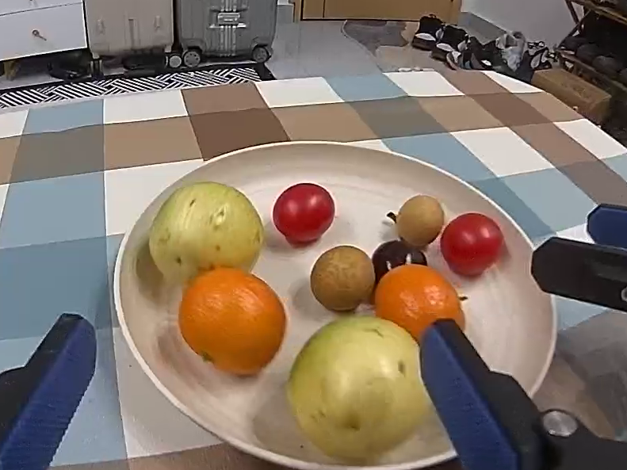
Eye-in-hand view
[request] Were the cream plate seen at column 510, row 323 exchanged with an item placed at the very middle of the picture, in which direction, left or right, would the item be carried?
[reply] right
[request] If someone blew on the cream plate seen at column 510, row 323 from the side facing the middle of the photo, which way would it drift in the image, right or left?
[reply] right
